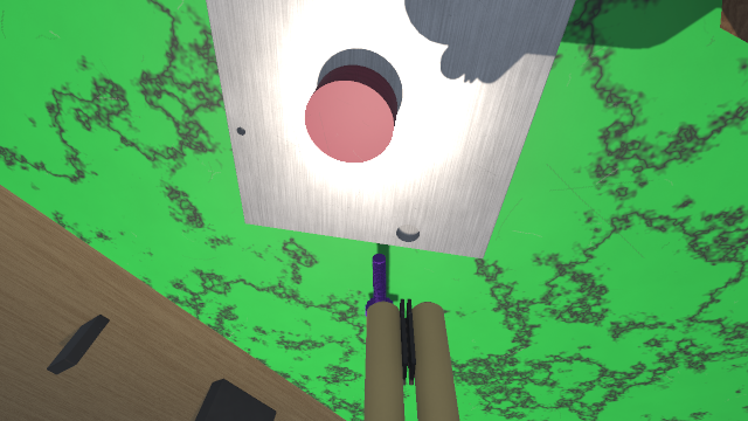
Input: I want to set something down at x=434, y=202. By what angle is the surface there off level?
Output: approximately 0 deg
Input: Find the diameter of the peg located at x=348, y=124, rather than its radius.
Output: approximately 4.6 cm
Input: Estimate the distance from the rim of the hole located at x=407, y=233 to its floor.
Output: approximately 0.6 cm
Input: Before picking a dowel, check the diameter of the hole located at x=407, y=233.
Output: approximately 1.6 cm
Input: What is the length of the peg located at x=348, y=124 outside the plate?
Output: approximately 2.0 cm
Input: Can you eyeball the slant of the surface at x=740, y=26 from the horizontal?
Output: approximately 90 deg
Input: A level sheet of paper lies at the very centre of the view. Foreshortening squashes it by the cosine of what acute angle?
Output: approximately 40 deg
